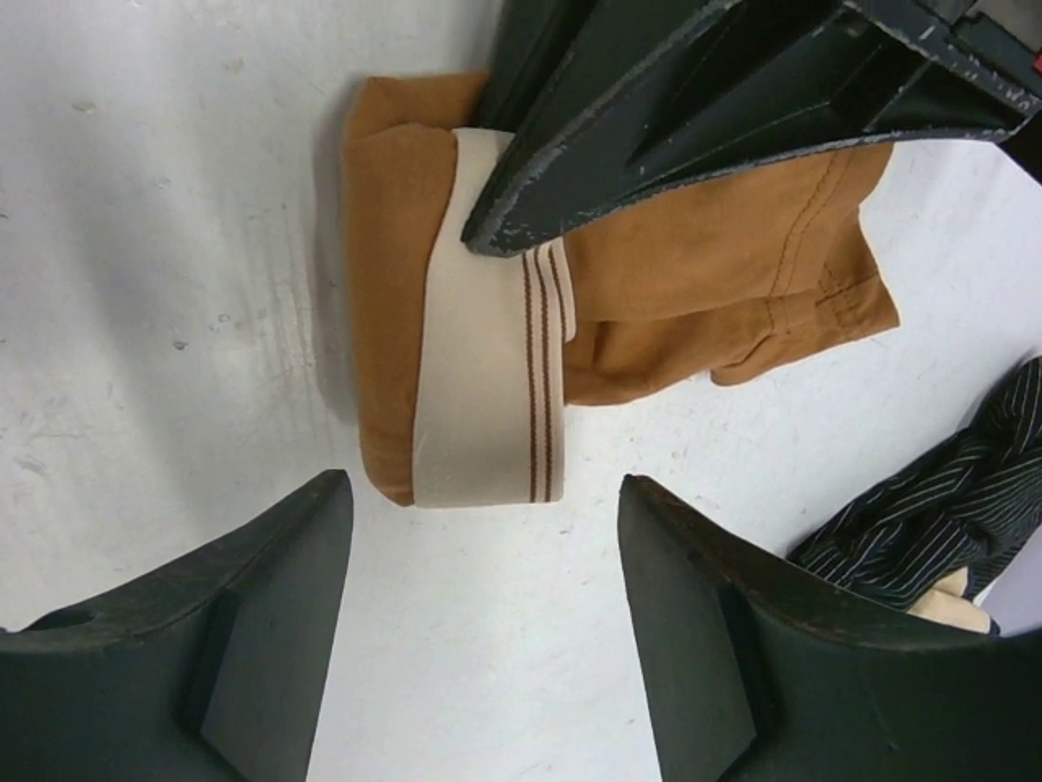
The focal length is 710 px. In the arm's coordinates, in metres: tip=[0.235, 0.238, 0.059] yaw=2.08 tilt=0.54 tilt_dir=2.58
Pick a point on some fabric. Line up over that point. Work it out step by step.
Fabric: at (950, 517)
Where the gripper would land: (451, 436)
Error right in the picture: about 0.294 m
Error up in the picture: about -0.175 m
Picture right, in the arm's axes = (cos(yaw), sin(yaw)) = (cos(2.08), sin(2.08)) = (-0.487, 0.873)
Picture up, in the arm's axes = (-sin(yaw), cos(yaw)) = (-0.873, -0.487)
Move = error right * picture right + error up * picture up = 0.294 * (-0.487, 0.873) + (-0.175) * (-0.873, -0.487) = (0.010, 0.342) m
New position = tip + move = (0.235, 0.238) + (0.010, 0.342) = (0.245, 0.580) m
Distance to move = sqrt(0.010^2 + 0.342^2) = 0.342 m
Lined up already (within 0.02 m)? 0.342 >= 0.02, so no
